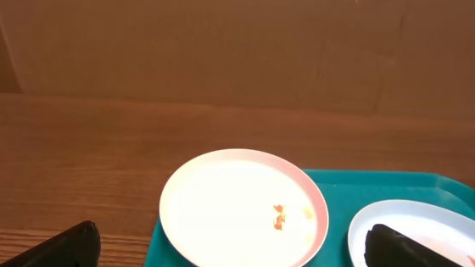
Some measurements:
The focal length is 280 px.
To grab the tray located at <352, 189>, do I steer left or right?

right

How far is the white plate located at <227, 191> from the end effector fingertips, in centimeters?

about 25.5 centimeters

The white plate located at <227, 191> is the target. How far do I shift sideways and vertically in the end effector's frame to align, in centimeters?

left: 0.7 centimeters, down: 14.1 centimeters

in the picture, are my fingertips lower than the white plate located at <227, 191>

yes

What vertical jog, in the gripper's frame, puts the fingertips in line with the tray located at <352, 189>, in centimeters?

down: 16.0 centimeters

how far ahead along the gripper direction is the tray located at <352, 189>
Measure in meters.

about 0.243 meters

